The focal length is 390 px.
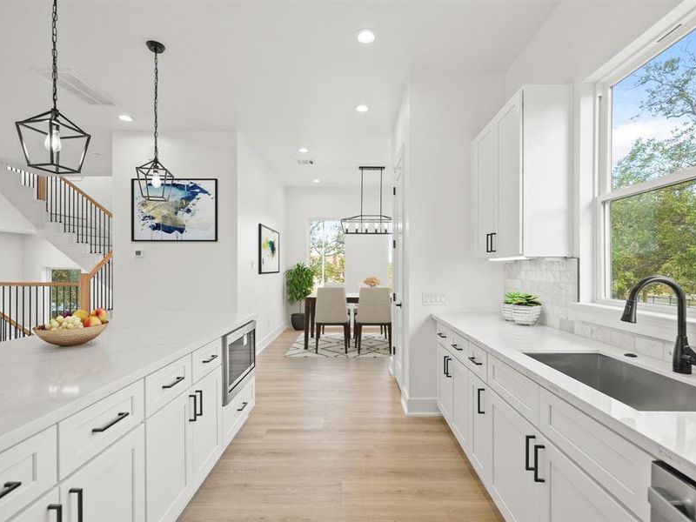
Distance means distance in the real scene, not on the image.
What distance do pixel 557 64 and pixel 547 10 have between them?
0.36m

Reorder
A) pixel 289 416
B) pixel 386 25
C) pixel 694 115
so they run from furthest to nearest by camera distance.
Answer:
pixel 289 416
pixel 386 25
pixel 694 115

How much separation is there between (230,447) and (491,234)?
2409mm

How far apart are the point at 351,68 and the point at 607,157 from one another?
2.08 metres

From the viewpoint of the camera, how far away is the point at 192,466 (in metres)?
1.97

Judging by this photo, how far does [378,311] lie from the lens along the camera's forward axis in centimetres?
574

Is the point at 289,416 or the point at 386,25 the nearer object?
the point at 386,25

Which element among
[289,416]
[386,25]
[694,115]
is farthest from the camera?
[289,416]

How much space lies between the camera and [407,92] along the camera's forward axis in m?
3.44

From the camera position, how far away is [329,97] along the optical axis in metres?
3.87

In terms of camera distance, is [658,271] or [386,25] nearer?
[658,271]

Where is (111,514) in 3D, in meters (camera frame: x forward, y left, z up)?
(1.30, 0.80, -0.86)

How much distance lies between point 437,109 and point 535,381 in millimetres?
2570

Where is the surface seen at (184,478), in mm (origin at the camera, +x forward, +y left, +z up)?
(1868, 795, -1055)

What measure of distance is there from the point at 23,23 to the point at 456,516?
162 inches

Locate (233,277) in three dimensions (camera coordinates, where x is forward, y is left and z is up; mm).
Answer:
(4845, 1440, -201)

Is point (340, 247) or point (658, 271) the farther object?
point (340, 247)

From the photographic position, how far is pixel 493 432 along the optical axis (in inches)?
76.2

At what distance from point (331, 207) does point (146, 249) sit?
4.20 metres

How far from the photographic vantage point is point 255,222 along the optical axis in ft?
19.0

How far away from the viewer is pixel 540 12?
8.43 ft

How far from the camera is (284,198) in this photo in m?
8.12

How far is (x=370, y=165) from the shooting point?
256 inches
